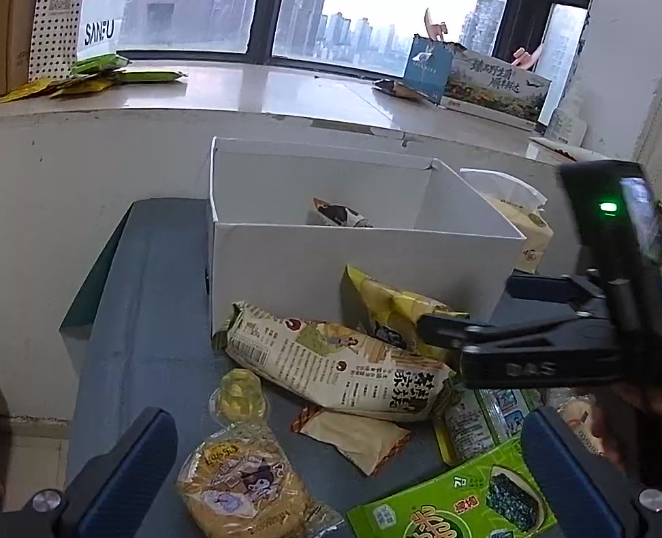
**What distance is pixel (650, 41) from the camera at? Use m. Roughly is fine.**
about 0.62 m

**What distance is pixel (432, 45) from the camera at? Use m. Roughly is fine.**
about 0.90 m

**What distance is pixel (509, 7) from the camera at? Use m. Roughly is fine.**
about 1.00 m

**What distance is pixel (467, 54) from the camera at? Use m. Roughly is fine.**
about 0.83 m

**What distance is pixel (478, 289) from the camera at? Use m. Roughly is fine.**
about 0.39 m

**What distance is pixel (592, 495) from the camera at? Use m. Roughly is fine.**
about 0.06 m

